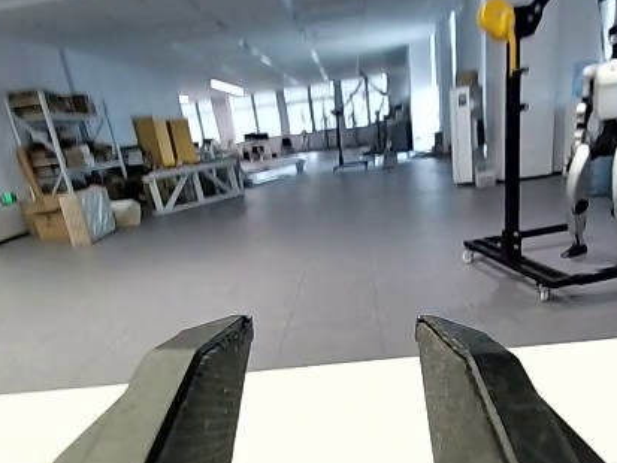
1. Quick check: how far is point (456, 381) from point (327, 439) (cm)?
Roughly 28 cm.
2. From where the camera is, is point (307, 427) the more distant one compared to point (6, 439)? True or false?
False.
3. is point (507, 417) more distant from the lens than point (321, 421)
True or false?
False.
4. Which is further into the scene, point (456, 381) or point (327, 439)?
Point (327, 439).
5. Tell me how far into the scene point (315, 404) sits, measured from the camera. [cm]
Roughly 36 cm.
